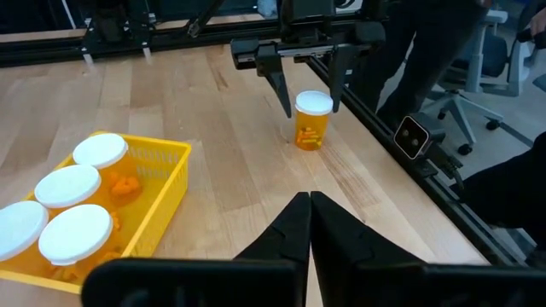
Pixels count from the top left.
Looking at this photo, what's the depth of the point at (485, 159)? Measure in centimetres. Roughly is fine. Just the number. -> 162
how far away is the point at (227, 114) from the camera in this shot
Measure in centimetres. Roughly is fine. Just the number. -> 42
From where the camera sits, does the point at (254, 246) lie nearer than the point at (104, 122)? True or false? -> True
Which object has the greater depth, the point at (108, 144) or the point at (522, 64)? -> point at (522, 64)
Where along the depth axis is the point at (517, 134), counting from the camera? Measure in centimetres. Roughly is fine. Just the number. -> 178
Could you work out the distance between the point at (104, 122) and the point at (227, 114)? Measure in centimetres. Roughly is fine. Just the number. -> 17
